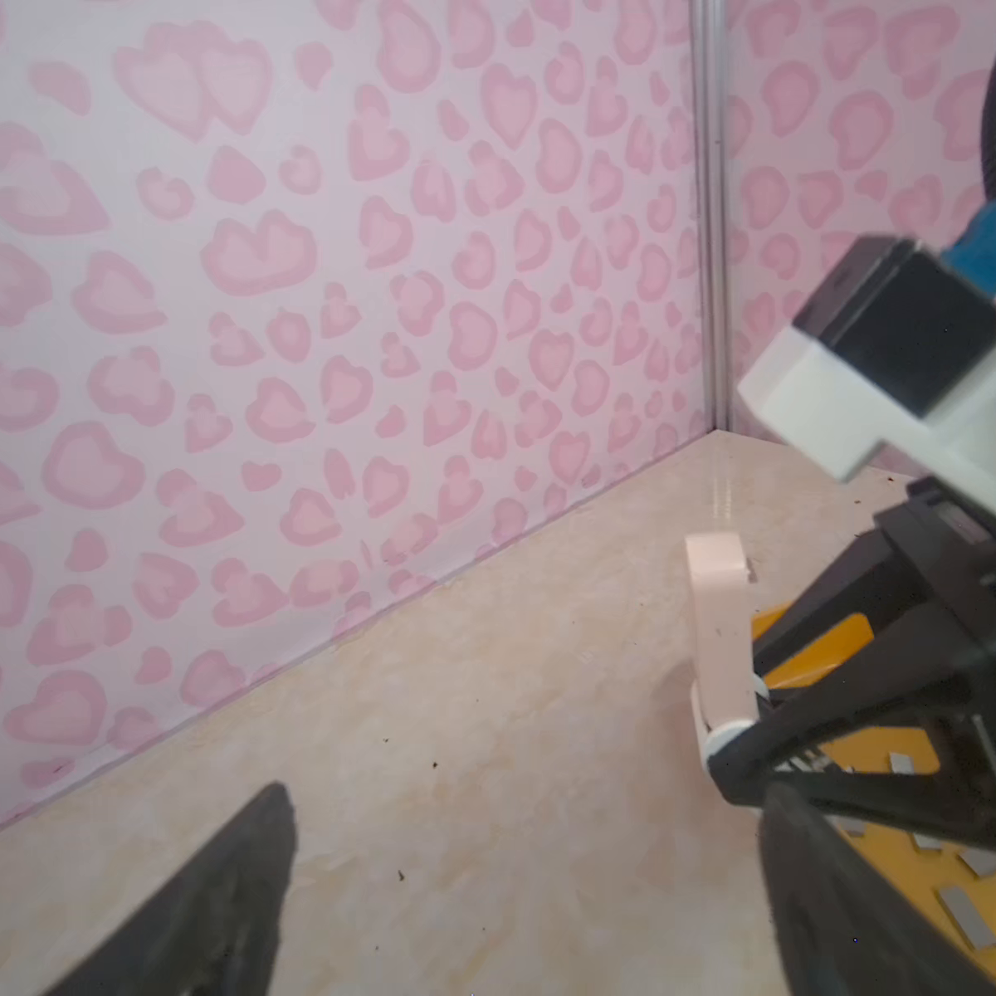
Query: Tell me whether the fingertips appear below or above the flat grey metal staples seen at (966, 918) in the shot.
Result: above
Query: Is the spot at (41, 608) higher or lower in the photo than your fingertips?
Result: higher
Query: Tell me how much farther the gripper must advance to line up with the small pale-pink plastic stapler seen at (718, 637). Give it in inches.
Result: 2.6 in
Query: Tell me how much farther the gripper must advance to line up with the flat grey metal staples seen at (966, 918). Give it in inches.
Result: 4.1 in
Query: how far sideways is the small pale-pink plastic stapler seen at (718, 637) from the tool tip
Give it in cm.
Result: right by 5.9 cm
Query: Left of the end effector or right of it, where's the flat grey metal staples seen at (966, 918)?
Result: right
